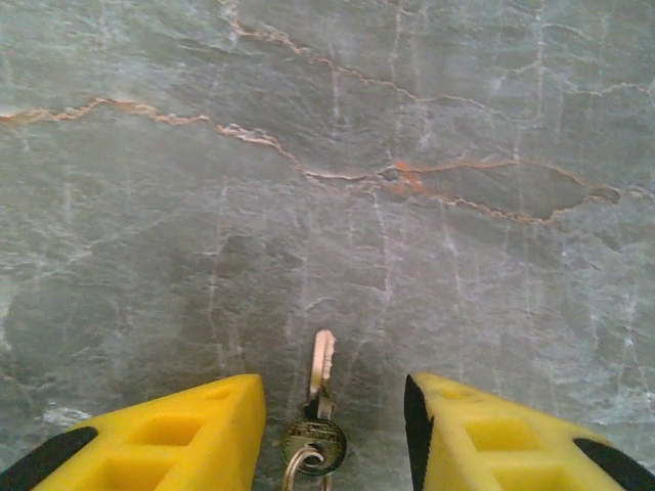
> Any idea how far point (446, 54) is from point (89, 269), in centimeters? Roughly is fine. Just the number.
11
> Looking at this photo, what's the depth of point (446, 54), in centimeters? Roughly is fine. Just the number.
11
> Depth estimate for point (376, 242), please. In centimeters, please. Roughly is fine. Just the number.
10
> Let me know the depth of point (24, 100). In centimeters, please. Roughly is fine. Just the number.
9
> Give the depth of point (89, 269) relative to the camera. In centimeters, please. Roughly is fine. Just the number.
9
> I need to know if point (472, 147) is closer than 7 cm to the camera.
No
